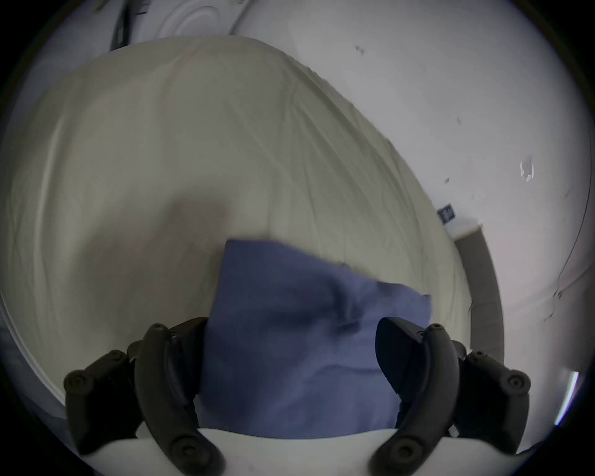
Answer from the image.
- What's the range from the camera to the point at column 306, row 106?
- ~11.5 in
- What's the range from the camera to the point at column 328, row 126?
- ~12.0 in
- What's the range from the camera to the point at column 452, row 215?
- ~42.4 in
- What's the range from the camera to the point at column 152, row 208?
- ~4.0 in
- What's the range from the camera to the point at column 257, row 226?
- ~5.8 in
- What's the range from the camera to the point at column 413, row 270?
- ~12.3 in
